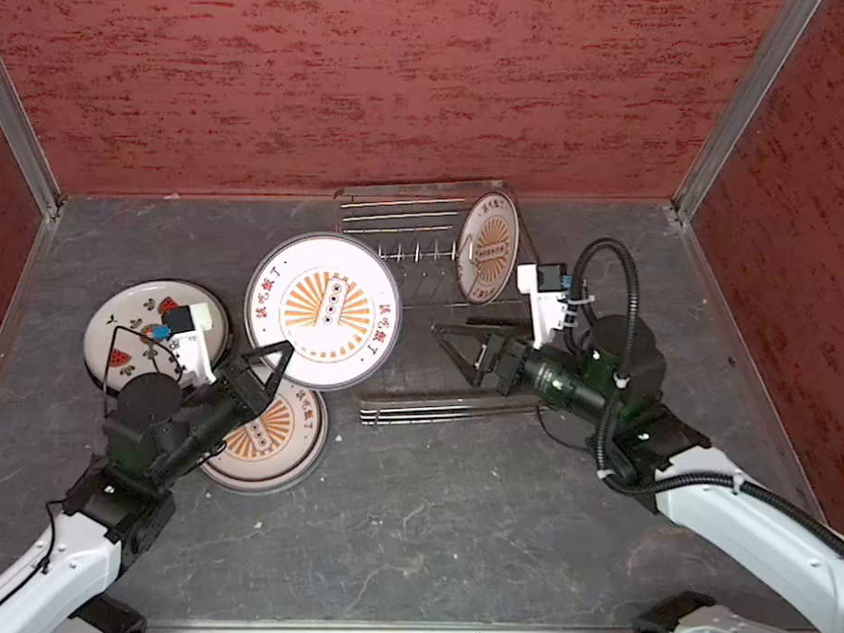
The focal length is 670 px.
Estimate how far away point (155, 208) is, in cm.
124.3
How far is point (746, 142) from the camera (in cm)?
112.5
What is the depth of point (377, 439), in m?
0.942
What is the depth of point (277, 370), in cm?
74.2
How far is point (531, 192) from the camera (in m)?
1.283
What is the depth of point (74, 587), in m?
0.538
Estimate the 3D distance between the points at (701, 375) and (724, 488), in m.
0.534
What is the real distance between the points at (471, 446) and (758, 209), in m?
0.624
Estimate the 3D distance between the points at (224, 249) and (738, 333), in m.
0.893
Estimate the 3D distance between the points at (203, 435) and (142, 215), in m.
0.655
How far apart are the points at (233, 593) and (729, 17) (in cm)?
107.5
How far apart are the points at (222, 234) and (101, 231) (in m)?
0.218
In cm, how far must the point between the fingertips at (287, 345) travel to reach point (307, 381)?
4.9
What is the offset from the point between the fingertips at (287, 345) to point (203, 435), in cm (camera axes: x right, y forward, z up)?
-7.6, -10.1, -7.7
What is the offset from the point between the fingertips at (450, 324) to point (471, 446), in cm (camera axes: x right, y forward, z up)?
5.5, 15.9, -18.8
